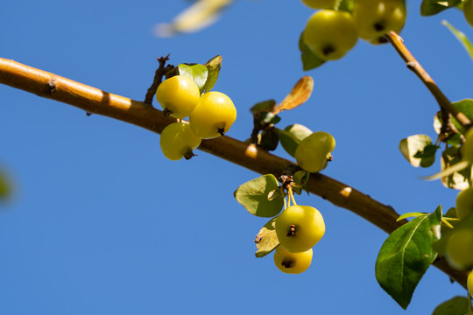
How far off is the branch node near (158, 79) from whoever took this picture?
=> 14.3 inches
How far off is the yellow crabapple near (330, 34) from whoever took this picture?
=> 10.9 inches
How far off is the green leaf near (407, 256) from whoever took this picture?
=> 12.2 inches
